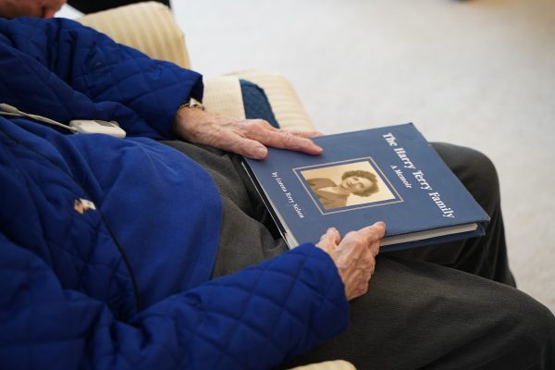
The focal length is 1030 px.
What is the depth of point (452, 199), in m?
1.20
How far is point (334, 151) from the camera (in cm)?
128.3
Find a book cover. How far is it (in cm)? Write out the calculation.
Pixel: (368, 190)
Edges: (252, 178), (487, 214)
Span in the image = sqrt((487 - 252)^2 + (214 - 178)^2) = 238 px
Actual span: about 28.0 cm
Distance from the camera = focal length * actual span / span in the image = 1030 * 28.0 / 238 = 121.2 cm
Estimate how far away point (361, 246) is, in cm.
113.3
